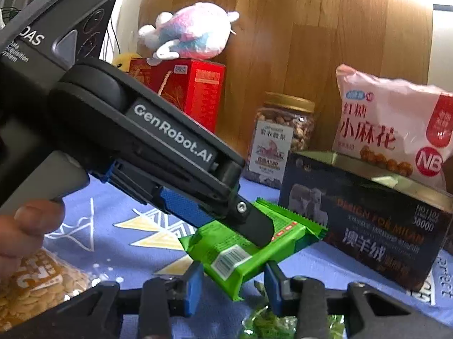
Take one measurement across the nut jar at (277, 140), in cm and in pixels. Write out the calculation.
True size ≈ 9.0 cm
Edges: (253, 135), (306, 147)
Apparent size = √((306 - 253)² + (147 - 135)²) = 54 px
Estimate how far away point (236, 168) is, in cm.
10.3
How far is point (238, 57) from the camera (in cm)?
50.8
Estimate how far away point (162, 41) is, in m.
0.428
